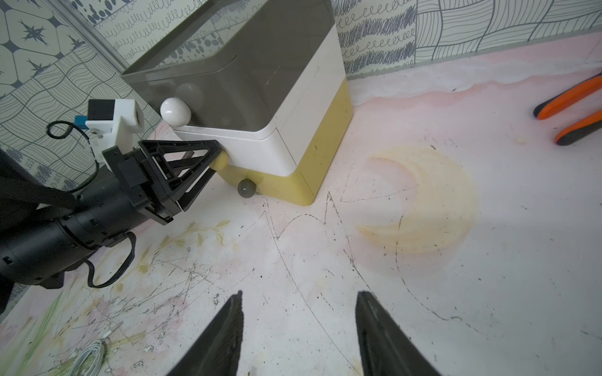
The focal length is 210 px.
> Would the white knob at pixel (174, 112) need a longer hook than the grey knob at pixel (245, 188) to pull it in to the camera?
[A] yes [B] no
[B]
> To make 'the white knob at pixel (174, 112) is ___ the camera than the grey knob at pixel (245, 188)' true, which would you put in the blank, closer to or farther from?
[A] farther from [B] closer to
[B]
> Zoomed in at the top of this image and scrolling down, which of the grey knob at pixel (245, 188) or the white knob at pixel (174, 112) comes into view first?
[A] the grey knob [B] the white knob
[B]
